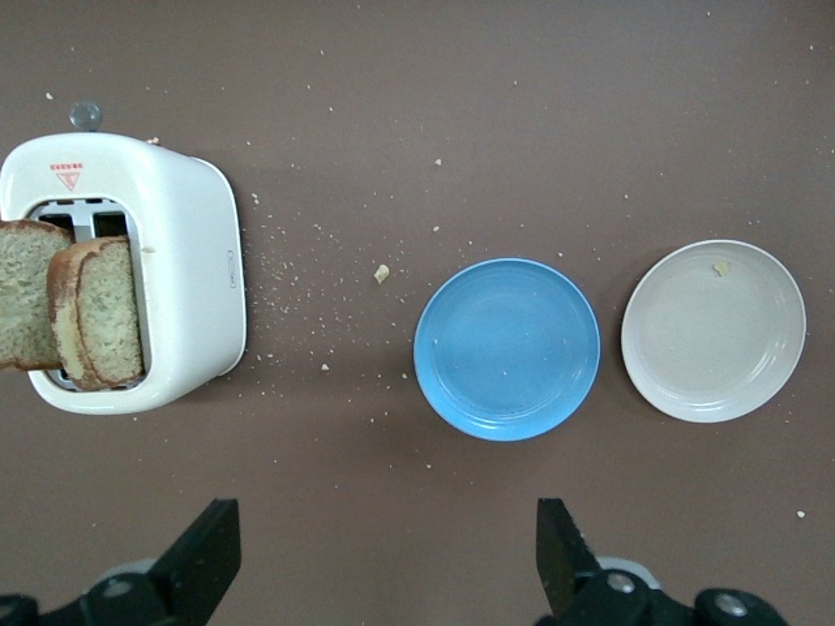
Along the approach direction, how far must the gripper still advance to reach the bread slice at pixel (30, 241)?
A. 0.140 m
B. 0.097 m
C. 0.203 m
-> C.
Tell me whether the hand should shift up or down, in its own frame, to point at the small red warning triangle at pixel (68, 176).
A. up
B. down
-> A.
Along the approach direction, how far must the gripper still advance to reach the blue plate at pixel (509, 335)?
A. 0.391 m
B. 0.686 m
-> A.
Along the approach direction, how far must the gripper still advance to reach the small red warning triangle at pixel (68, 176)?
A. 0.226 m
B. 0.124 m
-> A.
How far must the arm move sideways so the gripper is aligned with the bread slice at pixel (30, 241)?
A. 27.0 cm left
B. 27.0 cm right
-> A.
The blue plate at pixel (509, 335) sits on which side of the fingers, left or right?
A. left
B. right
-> B.
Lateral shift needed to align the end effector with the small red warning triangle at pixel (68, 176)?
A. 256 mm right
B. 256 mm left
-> B.
